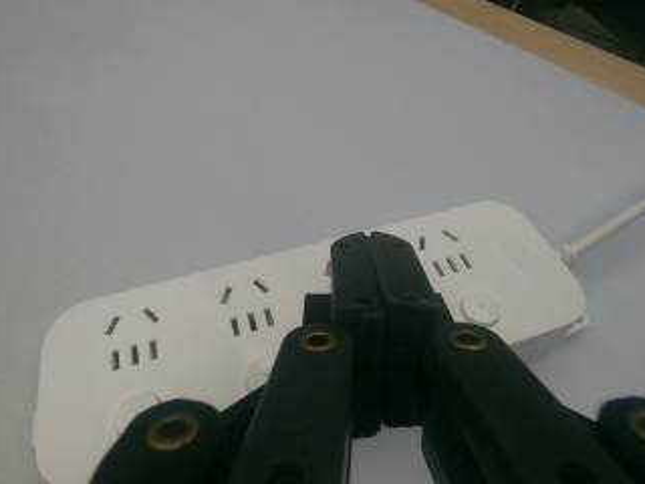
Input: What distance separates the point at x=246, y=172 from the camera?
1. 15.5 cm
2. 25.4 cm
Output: 2
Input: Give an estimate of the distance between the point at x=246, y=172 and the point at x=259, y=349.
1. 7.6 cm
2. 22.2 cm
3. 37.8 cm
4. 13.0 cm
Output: 4
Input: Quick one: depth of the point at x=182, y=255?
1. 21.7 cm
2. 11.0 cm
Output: 1
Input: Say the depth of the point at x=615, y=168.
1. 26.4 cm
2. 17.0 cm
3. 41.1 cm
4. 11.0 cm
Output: 1
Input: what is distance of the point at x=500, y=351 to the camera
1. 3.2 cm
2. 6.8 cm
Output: 2
